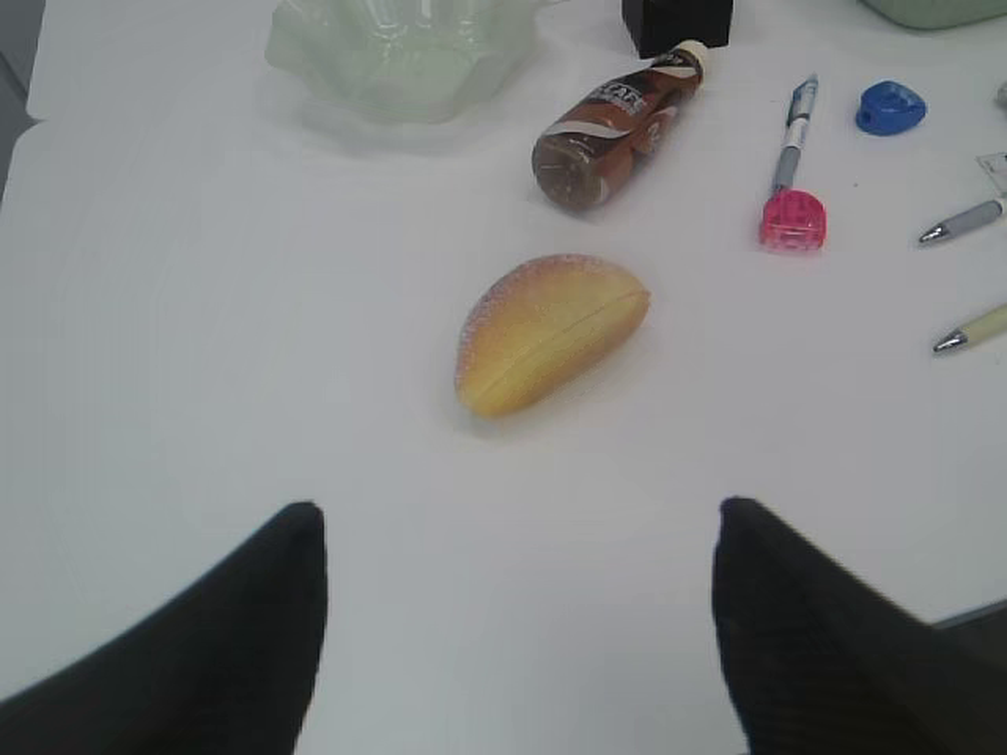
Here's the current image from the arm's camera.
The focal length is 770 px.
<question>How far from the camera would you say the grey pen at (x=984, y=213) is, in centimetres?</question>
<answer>Approx. 47.0 cm.</answer>
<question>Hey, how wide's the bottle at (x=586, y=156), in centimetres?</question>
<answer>Approx. 5.4 cm.</answer>
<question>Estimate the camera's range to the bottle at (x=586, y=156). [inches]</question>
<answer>Approx. 18.6 in.</answer>
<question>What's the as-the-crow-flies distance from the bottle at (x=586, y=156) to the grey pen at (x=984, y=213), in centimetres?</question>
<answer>Approx. 24.1 cm.</answer>
